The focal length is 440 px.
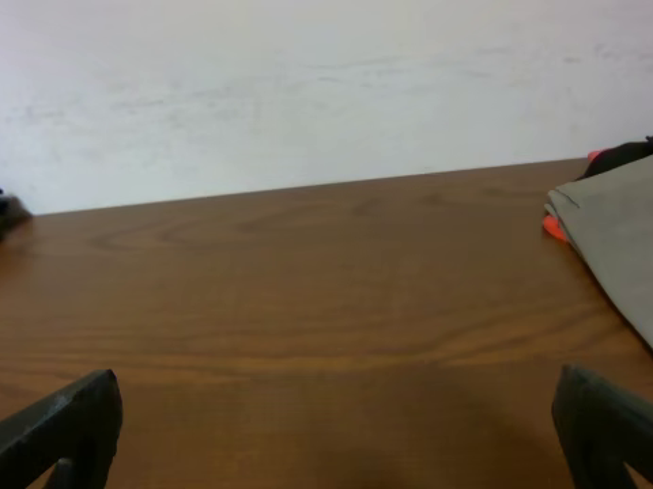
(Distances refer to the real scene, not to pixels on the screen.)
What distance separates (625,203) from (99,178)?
25.30 inches

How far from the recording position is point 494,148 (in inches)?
23.05

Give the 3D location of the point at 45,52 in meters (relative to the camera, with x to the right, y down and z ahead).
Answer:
(-0.344, -0.236, 0.540)

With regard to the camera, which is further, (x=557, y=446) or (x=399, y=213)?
(x=399, y=213)

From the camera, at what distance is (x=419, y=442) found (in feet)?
0.875

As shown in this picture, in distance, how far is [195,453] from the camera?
11.08 inches

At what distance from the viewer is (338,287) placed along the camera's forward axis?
41.2cm

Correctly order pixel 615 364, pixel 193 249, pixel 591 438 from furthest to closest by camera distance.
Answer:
pixel 193 249
pixel 615 364
pixel 591 438

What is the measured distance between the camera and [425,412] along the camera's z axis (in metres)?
0.285

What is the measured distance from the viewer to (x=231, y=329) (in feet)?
1.246

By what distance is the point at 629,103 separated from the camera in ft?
1.801

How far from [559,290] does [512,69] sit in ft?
0.990

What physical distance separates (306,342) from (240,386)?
0.062 metres

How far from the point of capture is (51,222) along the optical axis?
24.73 inches

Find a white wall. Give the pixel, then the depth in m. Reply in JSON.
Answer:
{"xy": [309, 82], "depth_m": 0.545}

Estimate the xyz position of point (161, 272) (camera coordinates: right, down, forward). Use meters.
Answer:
(-0.177, 0.030, 0.476)

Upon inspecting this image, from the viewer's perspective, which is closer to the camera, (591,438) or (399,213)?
(591,438)

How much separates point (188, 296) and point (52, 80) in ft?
1.172
